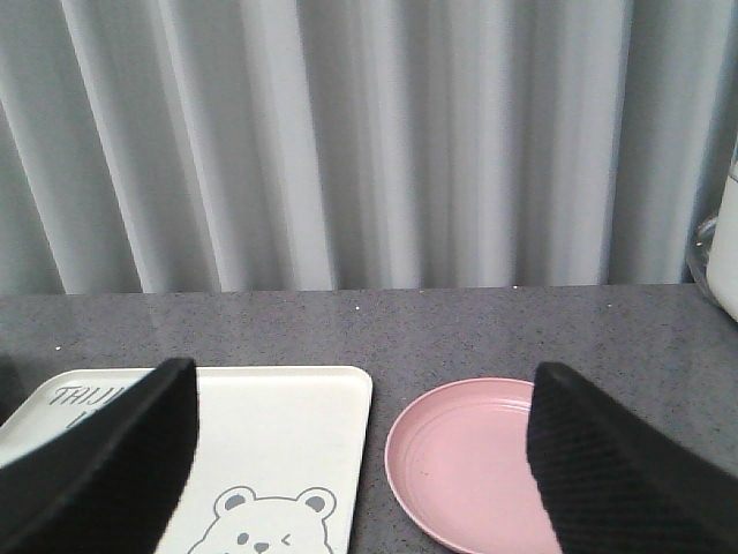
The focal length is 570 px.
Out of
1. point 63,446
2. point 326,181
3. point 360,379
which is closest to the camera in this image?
point 63,446

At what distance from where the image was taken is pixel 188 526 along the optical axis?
0.472 m

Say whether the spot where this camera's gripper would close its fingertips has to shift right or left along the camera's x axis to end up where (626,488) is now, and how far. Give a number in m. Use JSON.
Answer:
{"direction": "right", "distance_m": 0.037}

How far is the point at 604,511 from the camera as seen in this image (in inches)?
3.54

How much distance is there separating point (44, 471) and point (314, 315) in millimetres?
691

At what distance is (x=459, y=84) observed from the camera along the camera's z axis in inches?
27.93

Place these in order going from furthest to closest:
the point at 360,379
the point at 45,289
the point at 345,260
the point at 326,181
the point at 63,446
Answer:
the point at 45,289
the point at 345,260
the point at 326,181
the point at 360,379
the point at 63,446

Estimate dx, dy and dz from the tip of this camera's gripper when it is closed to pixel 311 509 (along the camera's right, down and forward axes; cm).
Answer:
(-4.8, 17.6, 35.5)

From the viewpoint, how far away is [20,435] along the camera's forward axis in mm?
587

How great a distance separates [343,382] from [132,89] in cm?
48.0

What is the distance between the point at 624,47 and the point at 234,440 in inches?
23.52

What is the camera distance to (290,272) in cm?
85.8

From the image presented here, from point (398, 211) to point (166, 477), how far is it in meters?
0.682

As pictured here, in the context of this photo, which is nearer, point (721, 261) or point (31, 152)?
point (721, 261)

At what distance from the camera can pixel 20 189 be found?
0.870 meters

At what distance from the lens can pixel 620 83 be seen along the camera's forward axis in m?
0.671

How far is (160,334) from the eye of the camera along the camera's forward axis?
0.753 m

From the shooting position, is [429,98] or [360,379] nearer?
[360,379]

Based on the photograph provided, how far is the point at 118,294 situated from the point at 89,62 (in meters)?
0.336

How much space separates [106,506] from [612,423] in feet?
0.252

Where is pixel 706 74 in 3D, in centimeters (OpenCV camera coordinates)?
(39.3, -21.8, 67.4)

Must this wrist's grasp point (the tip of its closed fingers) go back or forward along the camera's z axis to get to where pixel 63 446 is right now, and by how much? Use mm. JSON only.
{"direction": "back", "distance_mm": 39}

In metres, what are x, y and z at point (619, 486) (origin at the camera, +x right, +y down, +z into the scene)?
(0.037, 0.033, 0.085)

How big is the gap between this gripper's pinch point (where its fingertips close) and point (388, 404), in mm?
482

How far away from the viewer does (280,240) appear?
2.766 feet

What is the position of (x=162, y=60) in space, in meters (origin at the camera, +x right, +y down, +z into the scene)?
(-0.267, -0.258, 0.741)
